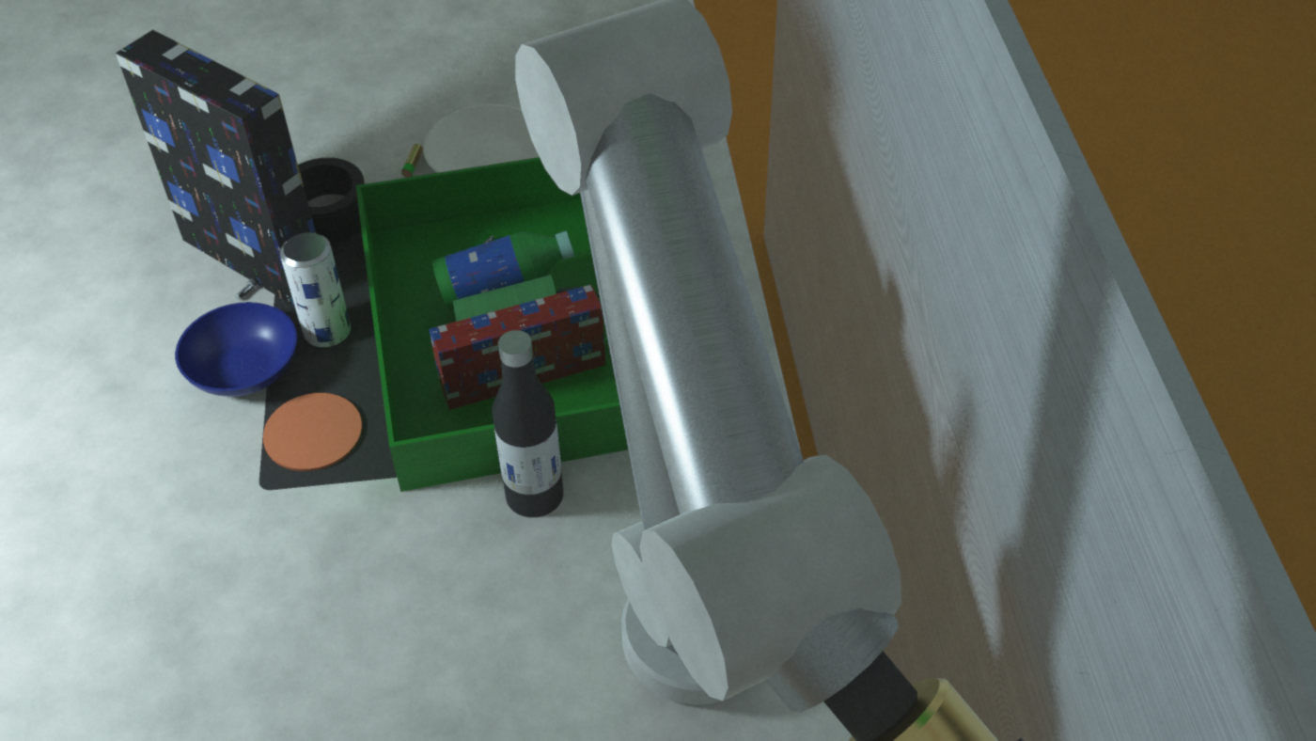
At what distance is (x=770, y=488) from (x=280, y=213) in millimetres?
901

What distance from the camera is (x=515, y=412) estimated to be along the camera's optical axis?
1.344m

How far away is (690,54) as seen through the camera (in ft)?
3.177

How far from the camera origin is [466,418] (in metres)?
1.541

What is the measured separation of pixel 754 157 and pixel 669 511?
1.697 meters

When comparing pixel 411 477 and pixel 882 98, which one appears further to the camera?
pixel 882 98

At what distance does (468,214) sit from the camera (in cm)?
174.9

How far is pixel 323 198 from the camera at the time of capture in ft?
5.844

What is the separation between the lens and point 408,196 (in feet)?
5.598

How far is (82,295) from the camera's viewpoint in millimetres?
1676

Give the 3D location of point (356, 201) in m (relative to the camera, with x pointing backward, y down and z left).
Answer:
(-1.713, -0.201, 0.359)

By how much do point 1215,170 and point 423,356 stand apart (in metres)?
1.786

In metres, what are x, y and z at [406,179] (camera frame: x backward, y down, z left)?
(-1.690, -0.225, 0.296)

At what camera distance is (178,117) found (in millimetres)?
1533

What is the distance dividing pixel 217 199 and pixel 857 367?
2.781 ft

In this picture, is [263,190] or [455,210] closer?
[263,190]
